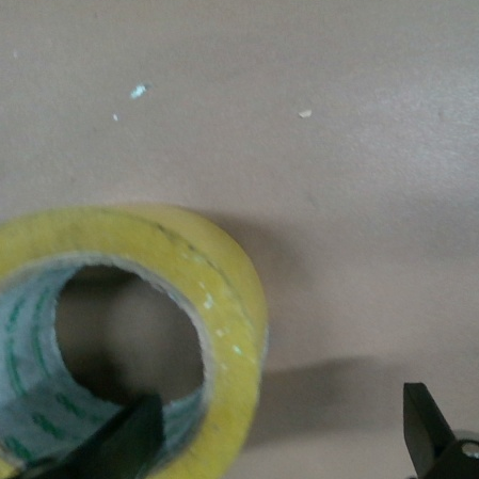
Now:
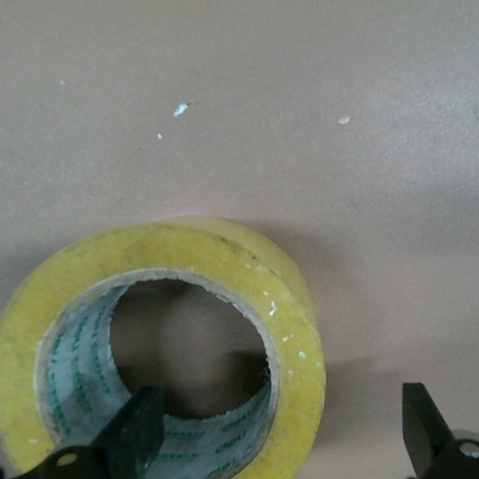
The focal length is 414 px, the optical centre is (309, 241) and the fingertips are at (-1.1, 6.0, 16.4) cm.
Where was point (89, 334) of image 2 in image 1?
[28, 316]
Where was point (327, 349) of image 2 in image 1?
[276, 345]
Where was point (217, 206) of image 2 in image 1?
[171, 193]
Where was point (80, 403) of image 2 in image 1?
[12, 387]
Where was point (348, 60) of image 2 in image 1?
[313, 52]
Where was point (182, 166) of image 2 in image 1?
[138, 150]
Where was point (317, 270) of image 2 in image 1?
[270, 265]
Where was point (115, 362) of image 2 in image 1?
[60, 346]
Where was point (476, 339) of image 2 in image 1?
[428, 344]
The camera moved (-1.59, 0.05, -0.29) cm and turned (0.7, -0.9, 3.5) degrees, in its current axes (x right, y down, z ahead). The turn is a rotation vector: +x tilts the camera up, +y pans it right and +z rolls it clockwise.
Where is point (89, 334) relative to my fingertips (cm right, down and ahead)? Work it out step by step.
In image 1: (28, 316)
Lens distortion: small
Without the rotation = (28, 316) rotated by (-0.7, 0.9, -3.5) degrees = (42, 337)
Parallax in x = 42 - 89 = -47 px
Pixels from centre = 42 - 309 = -267 px
Depth = (focal length * move right - pixels from centre * move ahead) / parallax = (414 * (-1.59) - (-267) * (-0.29)) / (-47) = (-658.26 - 77.43) / (-47) = -735.69 / (-47) = 15.7 cm
Right of the camera = (x - centre x) * depth / focal length = (89 - 309) * 15.7 / 414 = -8.3 cm
Down from the camera = (y - centre y) * depth / focal length = (334 - 241) * 15.7 / 414 = 3.5 cm
Offset = (right, down, depth) - fingertips = (-8.3, 3.5, 15.7) - (-1.1, 6.0, 16.4) = (-7.2, -2.5, -0.7) cm
Between the fingers? no
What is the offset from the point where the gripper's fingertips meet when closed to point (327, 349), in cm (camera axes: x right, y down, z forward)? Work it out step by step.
In image 1: (276, 345)
Lens distortion: small
Without the rotation = (276, 345) rotated by (-0.7, 0.9, -3.5) degrees = (289, 352)
Parallax in x = 289 - 327 = -38 px
Pixels from centre = 289 - 309 = -20 px
Depth = (focal length * move right - pixels from centre * move ahead) / parallax = (414 * (-1.59) - (-20) * (-0.29)) / (-38) = (-658.26 - 5.8) / (-38) = -664.06 / (-38) = 17.5 cm
Right of the camera = (x - centre x) * depth / focal length = (327 - 309) * 17.5 / 414 = 0.8 cm
Down from the camera = (y - centre y) * depth / focal length = (349 - 241) * 17.5 / 414 = 4.6 cm
Offset = (right, down, depth) - fingertips = (0.8, 4.6, 17.5) - (-1.1, 6.0, 16.4) = (1.9, -1.4, 1.1) cm
Between the fingers? maybe
